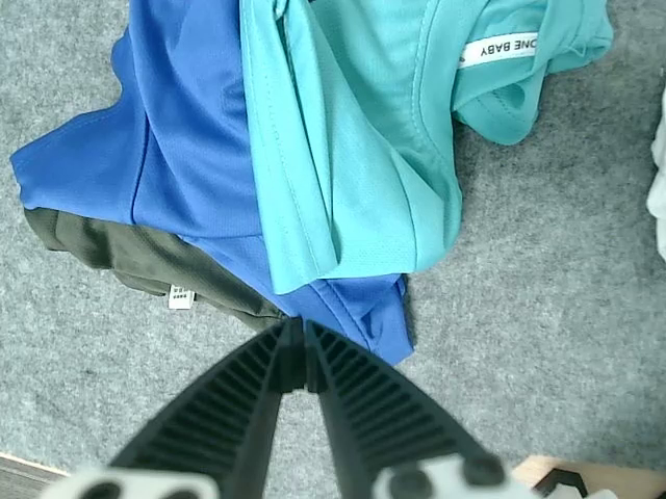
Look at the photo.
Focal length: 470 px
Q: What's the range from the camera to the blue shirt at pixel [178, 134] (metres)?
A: 0.195 meters.
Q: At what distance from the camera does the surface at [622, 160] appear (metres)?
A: 0.226 meters.
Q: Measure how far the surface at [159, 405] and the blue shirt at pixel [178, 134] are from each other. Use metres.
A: 0.186 meters.
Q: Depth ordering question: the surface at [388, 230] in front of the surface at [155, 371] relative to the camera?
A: Yep.
